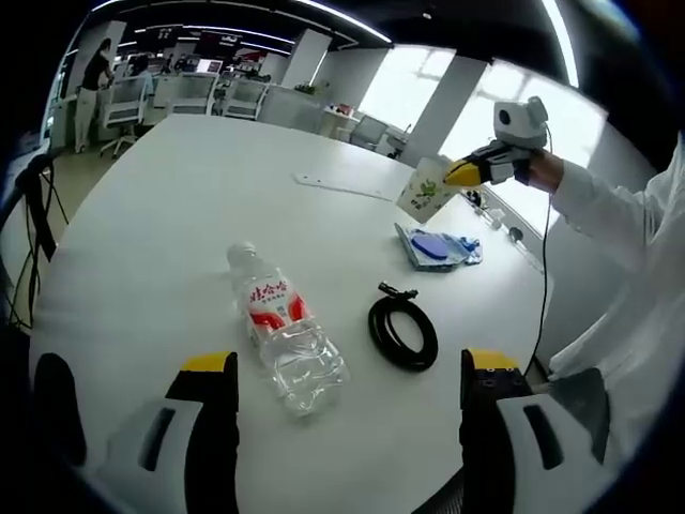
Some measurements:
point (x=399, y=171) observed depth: 104 cm
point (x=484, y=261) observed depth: 63 cm
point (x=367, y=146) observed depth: 282 cm
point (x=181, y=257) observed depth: 21 cm
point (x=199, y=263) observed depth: 22 cm
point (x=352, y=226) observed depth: 43 cm
